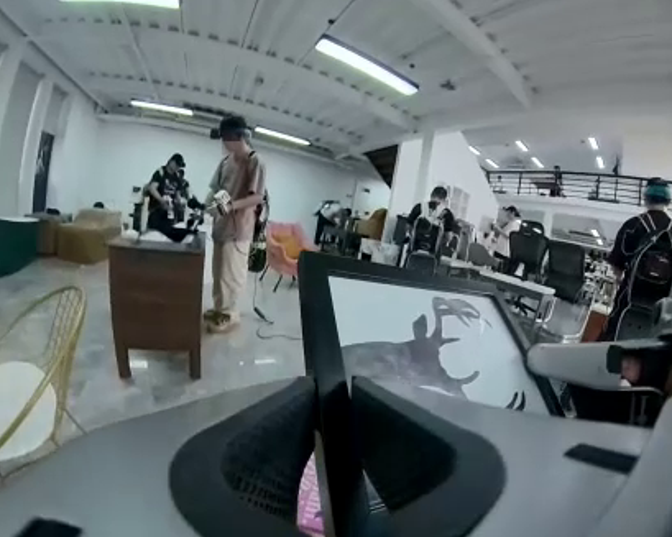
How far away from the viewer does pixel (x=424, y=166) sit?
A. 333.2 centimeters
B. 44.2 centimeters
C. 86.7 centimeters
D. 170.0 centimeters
A
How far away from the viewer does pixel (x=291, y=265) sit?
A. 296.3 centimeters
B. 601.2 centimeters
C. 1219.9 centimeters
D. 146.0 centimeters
A
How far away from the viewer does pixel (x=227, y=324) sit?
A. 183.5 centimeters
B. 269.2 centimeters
A
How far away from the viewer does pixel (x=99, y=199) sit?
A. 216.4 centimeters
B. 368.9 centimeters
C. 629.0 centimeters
B
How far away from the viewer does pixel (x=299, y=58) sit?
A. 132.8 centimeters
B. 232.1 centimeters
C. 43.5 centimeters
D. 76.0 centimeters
B
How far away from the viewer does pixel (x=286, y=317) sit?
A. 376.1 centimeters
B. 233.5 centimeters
B
